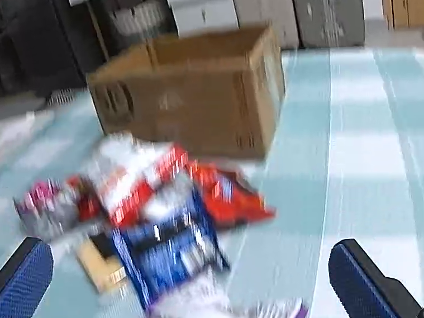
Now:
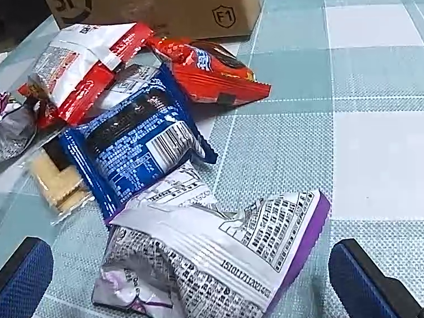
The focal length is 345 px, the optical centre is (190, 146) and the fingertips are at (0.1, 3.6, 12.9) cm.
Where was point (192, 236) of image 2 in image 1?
out of view
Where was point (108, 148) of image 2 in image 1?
[150, 253]
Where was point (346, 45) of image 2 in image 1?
[341, 175]
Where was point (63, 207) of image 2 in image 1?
[106, 288]
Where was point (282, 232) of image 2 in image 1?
out of view
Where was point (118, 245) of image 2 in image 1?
out of view
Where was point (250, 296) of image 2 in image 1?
out of view
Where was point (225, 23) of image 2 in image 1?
[245, 146]
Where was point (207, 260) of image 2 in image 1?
out of view
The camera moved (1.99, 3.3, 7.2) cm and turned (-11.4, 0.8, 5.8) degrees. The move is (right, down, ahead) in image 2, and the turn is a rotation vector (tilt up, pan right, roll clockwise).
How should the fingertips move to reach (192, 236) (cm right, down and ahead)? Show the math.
Match in image 1: out of view, so can't triangulate
Depth by eye ≈ 13.6 cm
Right of the camera = (x − centre x) × depth ÷ focal length = (192 − 190) × 13.6 ÷ 345 = 0.1 cm
Down from the camera = (y − centre y) × depth ÷ focal length = (236 − 146) × 13.6 ÷ 345 = 3.5 cm
Offset = (right, down, depth) − fingertips = (0.1, 3.5, 13.6) − (0.1, 3.6, 12.9) = (0.0, -0.1, 0.7) cm
Between the fingers? maybe
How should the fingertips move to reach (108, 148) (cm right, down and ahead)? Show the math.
Match in image 1: (150, 253)
Lens distortion: small
Corrected for the turn = (150, 253) rotated by (11.4, -0.8, -5.8) degrees = (154, 185)
Parallax in x = 154 − 108 = 46 px
Pixels from centre = 154 − 190 = -36 px
Depth = (focal length × move right − pixels from centre × move ahead) ÷ parallax = (345 × 1.99 − (-36) × 7.2) ÷ 46 = (686.55 − (-259.2)) ÷ 46 = 945.75 ÷ 46 = 20.6 cm
Right of the camera = (x − centre x) × depth ÷ focal length = (108 − 190) × 20.6 ÷ 345 = -4.9 cm
Down from the camera = (y − centre y) × depth ÷ focal length = (148 − 146) × 20.6 ÷ 345 = 0.1 cm
Offset = (right, down, depth) − fingertips = (-4.9, 0.1, 20.6) − (0.1, 3.6, 12.9) = (-5.0, -3.5, 7.7) cm
Between the fingers? no
